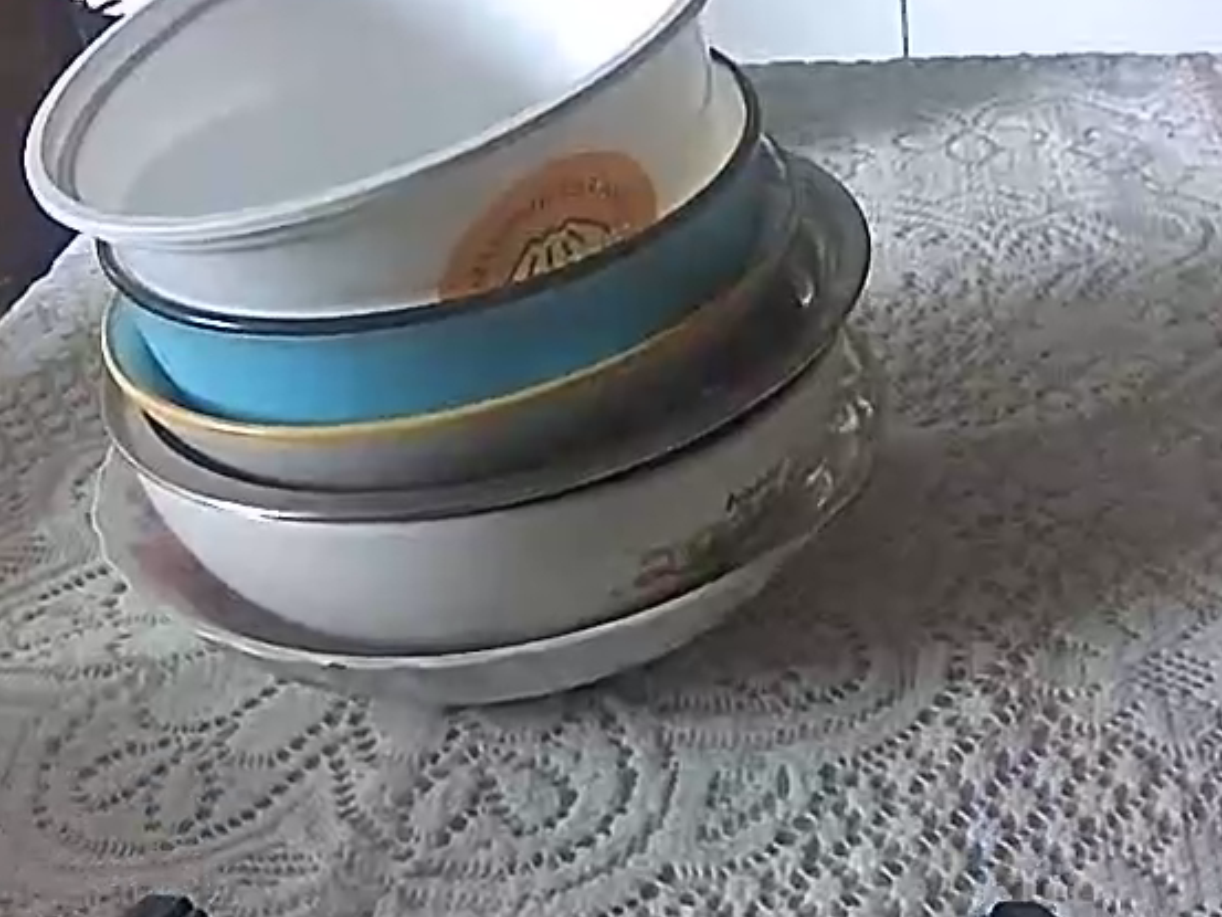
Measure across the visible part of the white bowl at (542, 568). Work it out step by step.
Real size ≈ 14.5 cm
Opposite edges: (187, 547), (869, 466)
Apparent size = √((869 - 187)² + (547 - 466)²) = 687 px
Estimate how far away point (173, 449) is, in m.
0.331
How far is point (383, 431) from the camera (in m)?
0.297
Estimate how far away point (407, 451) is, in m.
0.300
